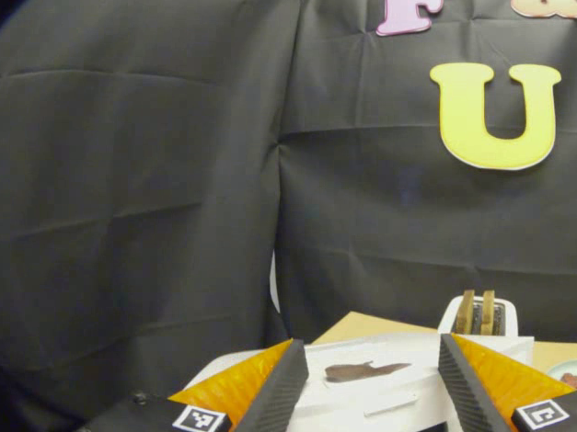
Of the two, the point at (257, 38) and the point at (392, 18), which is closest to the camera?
The point at (392, 18)

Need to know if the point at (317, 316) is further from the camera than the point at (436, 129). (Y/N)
Y

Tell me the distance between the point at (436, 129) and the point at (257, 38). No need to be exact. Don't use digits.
Seventy-six centimetres

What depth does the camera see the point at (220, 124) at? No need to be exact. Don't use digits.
Eighty-nine centimetres

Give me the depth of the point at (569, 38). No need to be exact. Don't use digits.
Thirty-six centimetres

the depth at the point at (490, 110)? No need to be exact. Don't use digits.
Fifty-eight centimetres

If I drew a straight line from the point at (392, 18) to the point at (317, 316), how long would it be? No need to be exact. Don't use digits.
One hundred twenty-eight centimetres

